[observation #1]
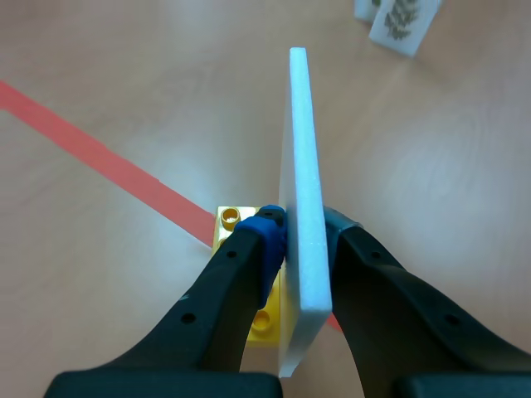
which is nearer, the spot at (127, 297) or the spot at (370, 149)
the spot at (127, 297)
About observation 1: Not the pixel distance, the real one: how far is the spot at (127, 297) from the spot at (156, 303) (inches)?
0.7 inches
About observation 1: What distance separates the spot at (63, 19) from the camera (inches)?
12.3 inches
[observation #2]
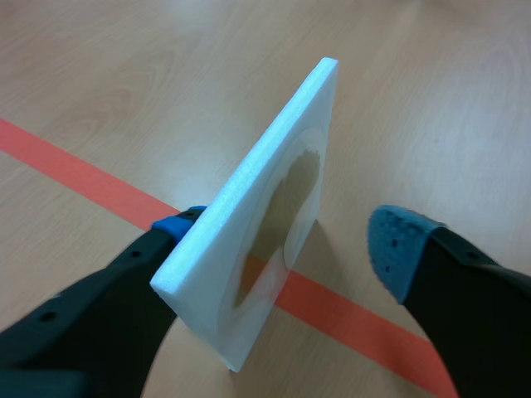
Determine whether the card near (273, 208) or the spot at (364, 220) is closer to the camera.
the card near (273, 208)
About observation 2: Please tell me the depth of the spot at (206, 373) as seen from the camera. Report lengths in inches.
5.8 inches
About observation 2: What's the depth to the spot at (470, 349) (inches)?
3.5 inches
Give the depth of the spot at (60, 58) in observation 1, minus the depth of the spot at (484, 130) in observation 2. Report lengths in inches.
2.9 inches
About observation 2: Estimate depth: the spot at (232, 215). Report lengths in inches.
3.2 inches
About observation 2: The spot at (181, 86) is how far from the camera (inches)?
9.4 inches
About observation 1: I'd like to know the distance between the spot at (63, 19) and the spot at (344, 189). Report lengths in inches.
12.3 inches
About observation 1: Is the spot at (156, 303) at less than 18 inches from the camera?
yep
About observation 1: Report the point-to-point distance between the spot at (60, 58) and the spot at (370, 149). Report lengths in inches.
11.0 inches
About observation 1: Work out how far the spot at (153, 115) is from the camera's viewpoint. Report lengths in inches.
10.3 inches
